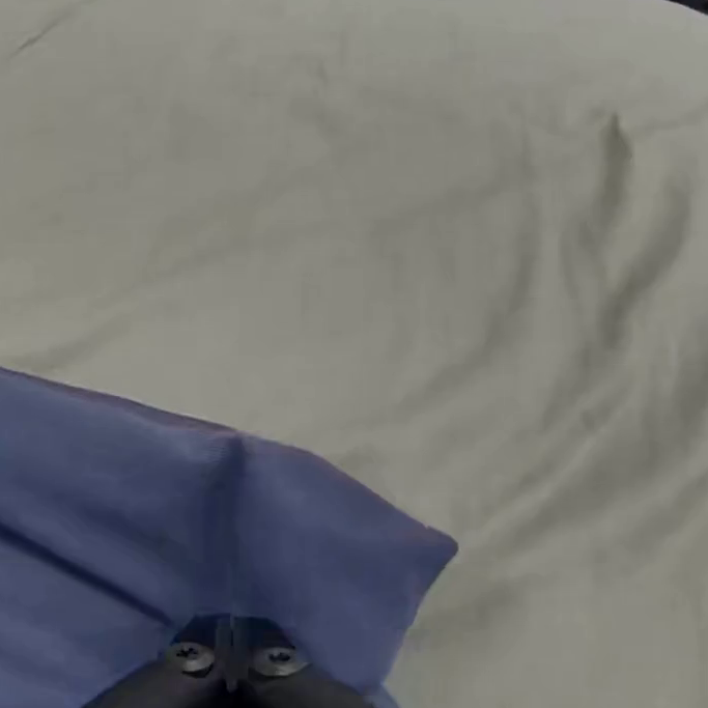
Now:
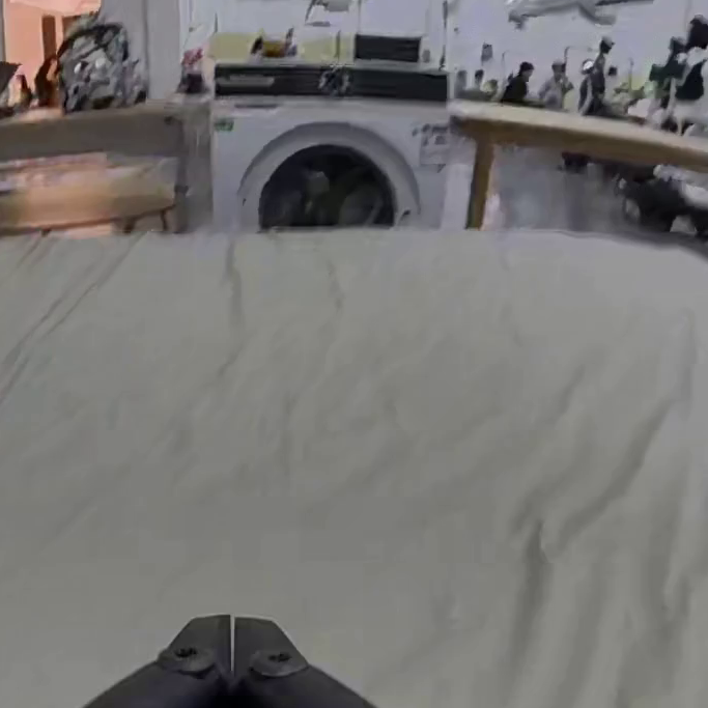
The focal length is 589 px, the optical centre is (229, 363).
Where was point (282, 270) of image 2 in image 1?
out of view
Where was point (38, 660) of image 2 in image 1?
[69, 180]
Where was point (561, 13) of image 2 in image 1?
out of view
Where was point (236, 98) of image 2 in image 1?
out of view
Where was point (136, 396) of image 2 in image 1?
[184, 22]
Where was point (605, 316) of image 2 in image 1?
[669, 36]
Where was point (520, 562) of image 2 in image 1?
[601, 144]
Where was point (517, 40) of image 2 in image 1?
out of view
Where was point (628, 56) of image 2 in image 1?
out of view
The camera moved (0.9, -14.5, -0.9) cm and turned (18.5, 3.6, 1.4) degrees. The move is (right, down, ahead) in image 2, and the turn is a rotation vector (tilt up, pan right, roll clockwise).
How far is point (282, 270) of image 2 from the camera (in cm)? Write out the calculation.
Same point in image 1: out of view, so can't triangulate
Depth by eye ≈ 72.7 cm
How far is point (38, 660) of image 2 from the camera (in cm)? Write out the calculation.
Same point in image 1: (69, 180)
Lens distortion: too large to triangulate
Depth by eye ≈ 26.0 cm
